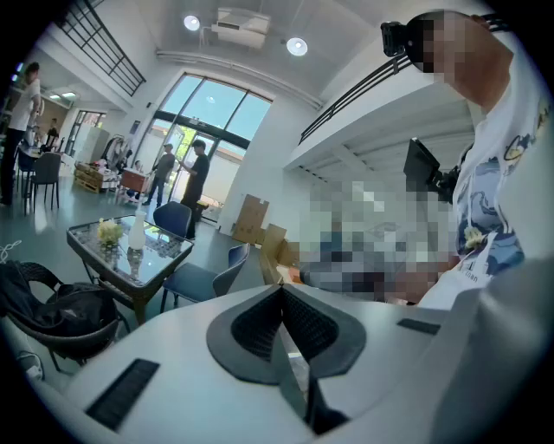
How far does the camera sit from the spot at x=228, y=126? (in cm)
Approx. 333.0 cm.
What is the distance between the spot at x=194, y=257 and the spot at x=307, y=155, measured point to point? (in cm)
Approx. 274.5 cm.
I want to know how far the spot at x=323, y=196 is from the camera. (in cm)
Approx. 414.4 cm.
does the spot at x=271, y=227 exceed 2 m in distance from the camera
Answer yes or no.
Yes.
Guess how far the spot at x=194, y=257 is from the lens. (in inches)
Approx. 74.0 in.
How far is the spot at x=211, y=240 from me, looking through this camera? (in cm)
Approx. 277.8 cm.
